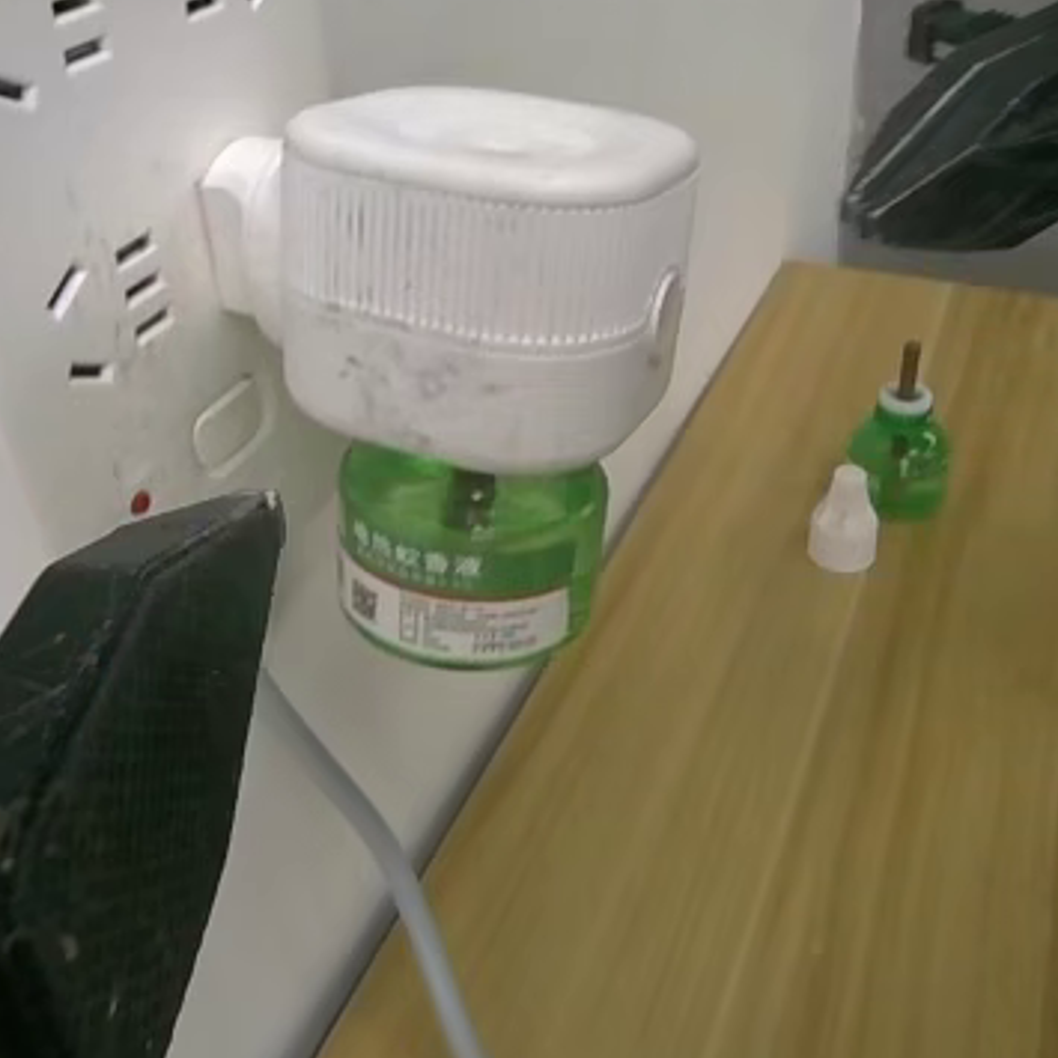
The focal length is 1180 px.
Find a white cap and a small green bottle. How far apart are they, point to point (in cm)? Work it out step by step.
White cap: pixel (844, 526), depth ≈ 45.7 cm
Small green bottle: pixel (898, 442), depth ≈ 48.1 cm
Gap in the image plane ≈ 4.2 cm
Depth gap = 48.1 − 45.7 = 2.4 cm
Distance = √(gap in the image plane² + depth gap²) = √(4.2² + 2.4²) = 4.8 cm
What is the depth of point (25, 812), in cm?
6.0
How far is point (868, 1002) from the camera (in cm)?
32.1
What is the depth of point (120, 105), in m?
0.17
